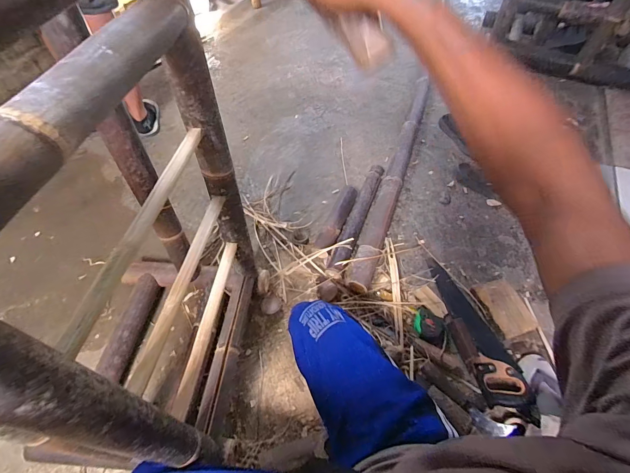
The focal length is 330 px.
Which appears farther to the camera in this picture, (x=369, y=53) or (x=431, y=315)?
(x=431, y=315)

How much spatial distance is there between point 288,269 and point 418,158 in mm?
695

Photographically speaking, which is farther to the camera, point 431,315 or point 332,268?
point 332,268

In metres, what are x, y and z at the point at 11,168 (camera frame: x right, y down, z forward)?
(-0.223, -0.050, 0.245)

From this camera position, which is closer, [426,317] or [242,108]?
[426,317]

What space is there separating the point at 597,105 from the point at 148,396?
1938 millimetres

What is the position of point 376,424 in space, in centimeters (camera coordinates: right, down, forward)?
(10.6, 32.6, 58.1)

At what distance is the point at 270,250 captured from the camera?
1.116m

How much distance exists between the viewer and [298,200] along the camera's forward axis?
126.0cm

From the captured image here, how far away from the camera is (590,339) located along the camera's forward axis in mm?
219

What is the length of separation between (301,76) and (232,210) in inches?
48.87

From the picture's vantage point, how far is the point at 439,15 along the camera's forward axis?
0.269 m

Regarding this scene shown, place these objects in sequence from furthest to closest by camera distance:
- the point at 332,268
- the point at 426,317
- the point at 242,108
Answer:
the point at 242,108 → the point at 332,268 → the point at 426,317

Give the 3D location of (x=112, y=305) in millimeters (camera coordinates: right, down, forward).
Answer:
(-617, 208, 1018)

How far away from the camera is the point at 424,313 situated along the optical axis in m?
0.953

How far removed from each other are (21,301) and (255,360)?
757mm

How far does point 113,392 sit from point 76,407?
55mm

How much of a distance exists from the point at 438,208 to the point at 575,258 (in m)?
0.992

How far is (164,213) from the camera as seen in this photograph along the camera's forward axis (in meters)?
0.824

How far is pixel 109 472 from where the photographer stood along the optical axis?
0.754 metres

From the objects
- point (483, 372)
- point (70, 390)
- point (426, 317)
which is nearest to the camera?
point (70, 390)

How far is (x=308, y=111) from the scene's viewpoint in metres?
1.554

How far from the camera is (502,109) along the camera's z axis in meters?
0.286
